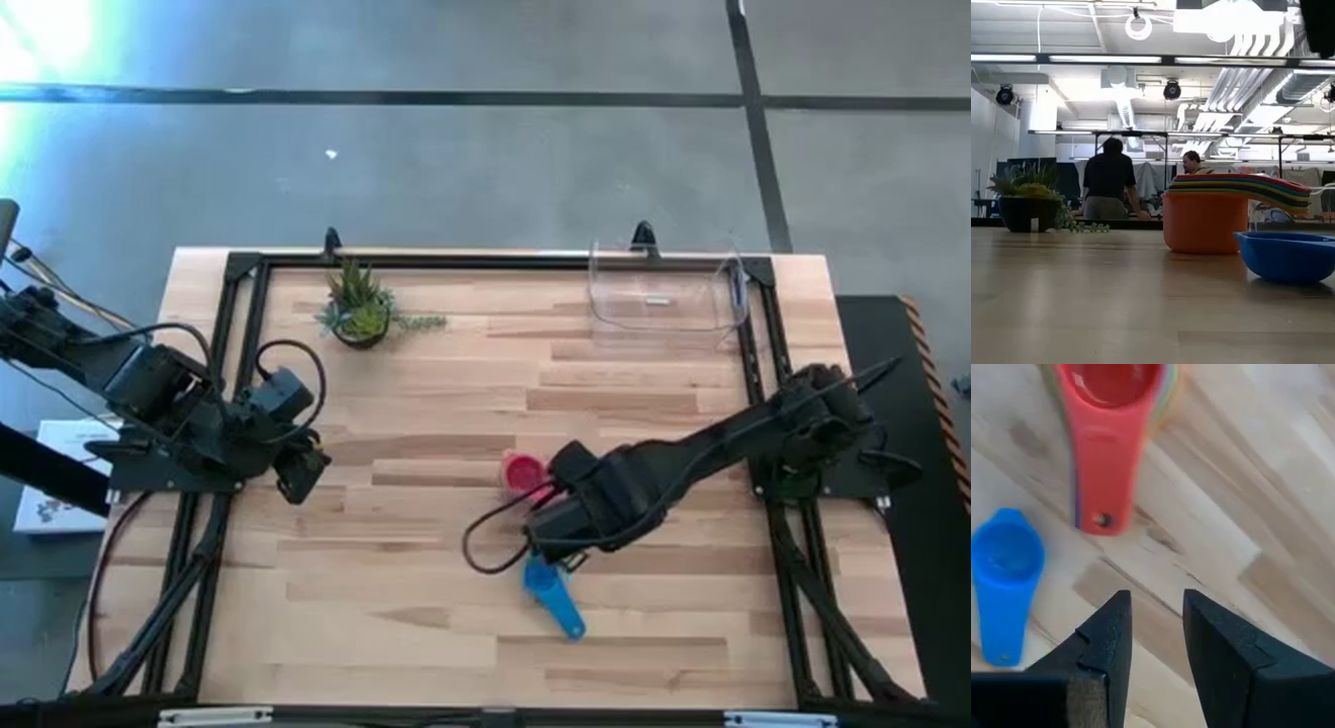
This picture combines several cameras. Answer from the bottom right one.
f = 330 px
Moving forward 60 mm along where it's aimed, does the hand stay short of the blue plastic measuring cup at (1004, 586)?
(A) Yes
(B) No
A
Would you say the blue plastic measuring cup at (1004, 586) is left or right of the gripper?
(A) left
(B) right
A
